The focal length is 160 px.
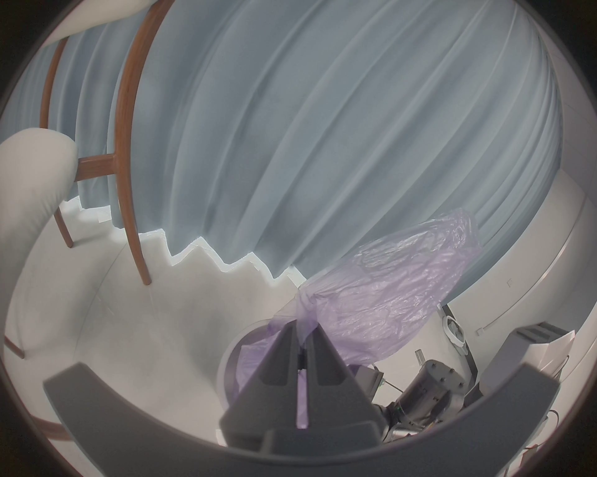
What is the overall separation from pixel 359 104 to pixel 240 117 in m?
0.292

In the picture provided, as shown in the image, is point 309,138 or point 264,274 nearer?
point 309,138

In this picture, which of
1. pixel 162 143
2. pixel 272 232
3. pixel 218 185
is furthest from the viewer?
pixel 272 232

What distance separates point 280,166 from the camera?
35.7 centimetres

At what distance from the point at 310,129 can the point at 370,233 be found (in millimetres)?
453

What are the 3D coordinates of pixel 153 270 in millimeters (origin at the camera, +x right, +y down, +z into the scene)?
(-463, 100, 404)

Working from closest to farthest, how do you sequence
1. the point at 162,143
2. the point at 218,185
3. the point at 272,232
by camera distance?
the point at 162,143 < the point at 218,185 < the point at 272,232

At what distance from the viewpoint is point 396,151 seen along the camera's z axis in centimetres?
39.9

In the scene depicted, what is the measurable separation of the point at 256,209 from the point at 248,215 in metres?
0.028

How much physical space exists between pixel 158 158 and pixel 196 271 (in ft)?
1.223

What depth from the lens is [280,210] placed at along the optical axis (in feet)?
1.668

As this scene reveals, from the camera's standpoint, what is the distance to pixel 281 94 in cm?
26.4

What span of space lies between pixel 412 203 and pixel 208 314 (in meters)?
0.790

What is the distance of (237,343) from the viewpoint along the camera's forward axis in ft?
0.744

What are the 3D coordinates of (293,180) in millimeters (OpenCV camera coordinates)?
(-15, -168, 450)

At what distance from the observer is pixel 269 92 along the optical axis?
0.886ft

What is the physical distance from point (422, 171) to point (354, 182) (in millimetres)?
232

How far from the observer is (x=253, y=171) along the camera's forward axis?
36.7cm

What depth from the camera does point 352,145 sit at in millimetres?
355

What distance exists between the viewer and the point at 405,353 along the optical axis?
2.346 ft

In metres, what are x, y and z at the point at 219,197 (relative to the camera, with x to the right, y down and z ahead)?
(-0.236, -0.126, 0.448)

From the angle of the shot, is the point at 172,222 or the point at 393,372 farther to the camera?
the point at 393,372
